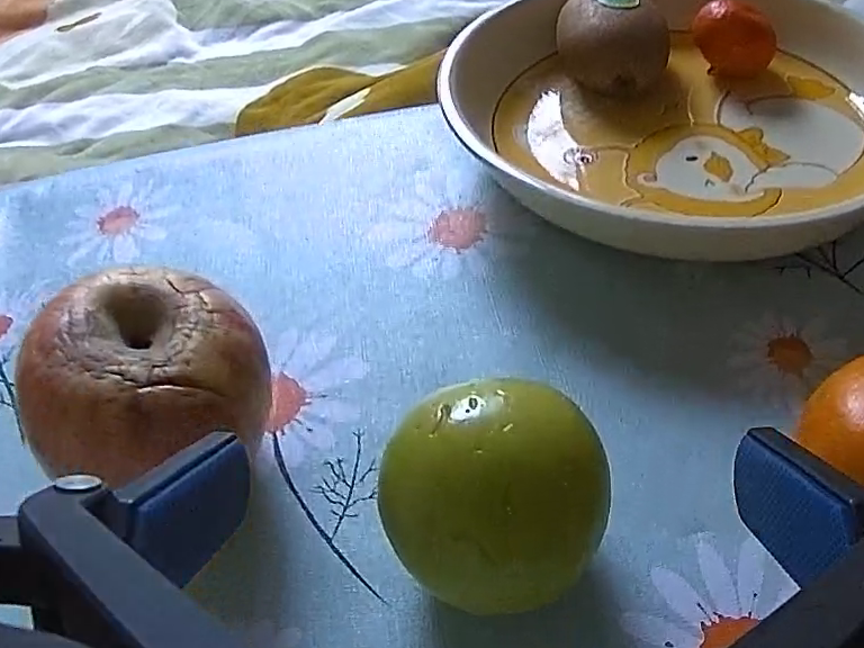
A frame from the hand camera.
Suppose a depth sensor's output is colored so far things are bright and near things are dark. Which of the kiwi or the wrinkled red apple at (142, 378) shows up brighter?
the kiwi
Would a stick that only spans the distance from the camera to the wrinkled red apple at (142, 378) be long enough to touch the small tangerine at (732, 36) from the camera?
no
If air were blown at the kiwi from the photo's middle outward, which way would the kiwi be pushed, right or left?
right
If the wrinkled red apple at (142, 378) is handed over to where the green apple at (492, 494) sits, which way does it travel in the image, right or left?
right
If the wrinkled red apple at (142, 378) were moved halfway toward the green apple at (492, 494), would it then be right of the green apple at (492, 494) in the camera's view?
no
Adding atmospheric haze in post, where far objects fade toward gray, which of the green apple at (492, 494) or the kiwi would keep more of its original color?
the green apple
